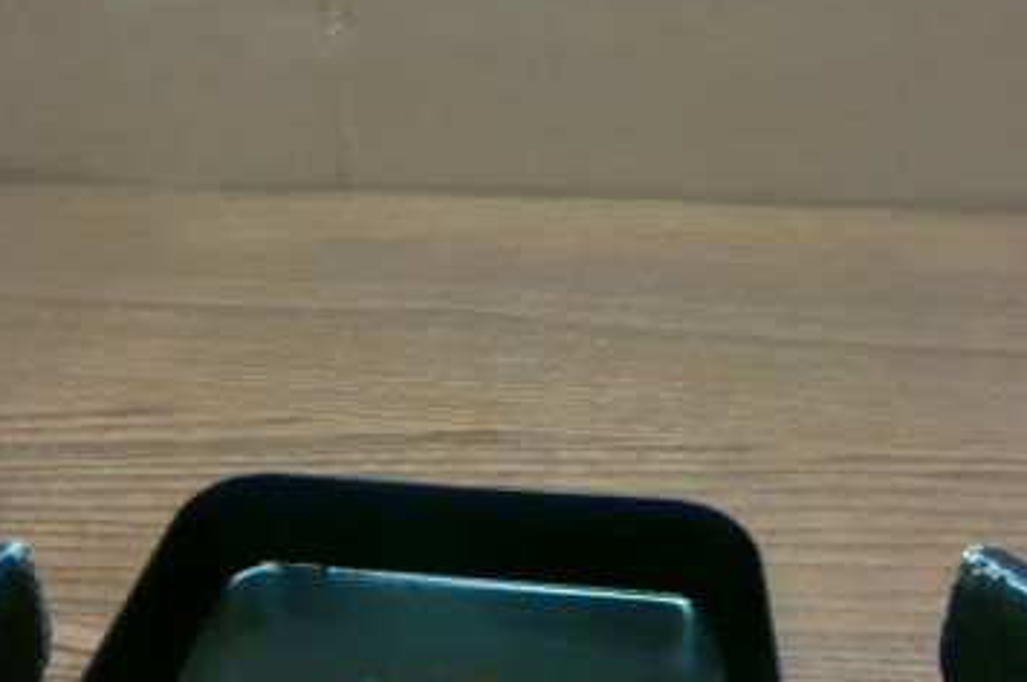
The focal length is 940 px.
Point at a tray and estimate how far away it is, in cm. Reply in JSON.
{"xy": [565, 602], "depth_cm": 31.9}
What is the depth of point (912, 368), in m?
0.45
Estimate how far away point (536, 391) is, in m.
0.44
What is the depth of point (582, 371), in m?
0.45
